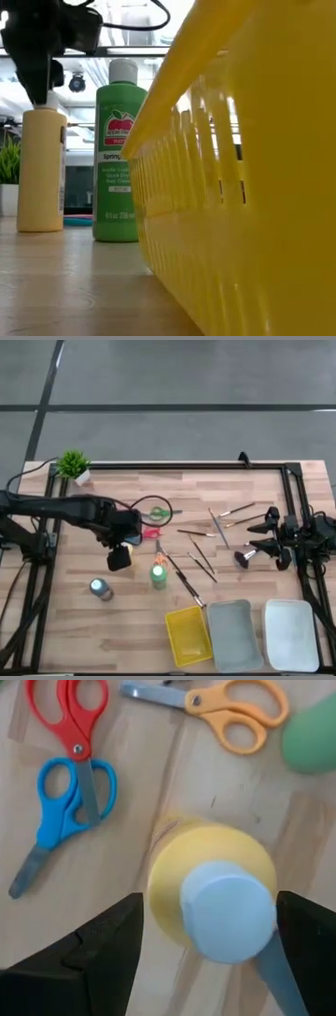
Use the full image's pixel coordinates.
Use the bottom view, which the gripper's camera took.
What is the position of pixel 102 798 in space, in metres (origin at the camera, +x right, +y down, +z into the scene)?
(-0.050, -0.038, 0.237)

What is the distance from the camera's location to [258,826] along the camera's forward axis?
248 millimetres

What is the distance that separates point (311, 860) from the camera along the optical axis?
0.254 metres

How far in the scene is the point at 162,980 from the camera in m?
0.269

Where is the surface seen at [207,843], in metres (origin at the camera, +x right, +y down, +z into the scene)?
(0.014, -0.002, 0.111)

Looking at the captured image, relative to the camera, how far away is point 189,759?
0.780 ft

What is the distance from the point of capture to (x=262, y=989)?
0.898 ft

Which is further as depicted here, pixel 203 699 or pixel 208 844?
pixel 203 699

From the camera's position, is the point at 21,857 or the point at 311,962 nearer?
the point at 311,962

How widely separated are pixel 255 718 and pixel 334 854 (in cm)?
13.1

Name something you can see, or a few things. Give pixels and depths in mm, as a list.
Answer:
- yellow paint bottle (211,900): 87 mm

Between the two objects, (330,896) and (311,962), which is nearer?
(311,962)

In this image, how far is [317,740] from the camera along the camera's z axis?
18.7 cm

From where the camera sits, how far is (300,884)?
0.258 meters

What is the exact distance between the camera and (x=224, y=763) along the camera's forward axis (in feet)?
0.783

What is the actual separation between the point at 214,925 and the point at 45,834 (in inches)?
7.20

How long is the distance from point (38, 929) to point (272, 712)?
0.837ft

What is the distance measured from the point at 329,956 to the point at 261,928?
1.9 centimetres
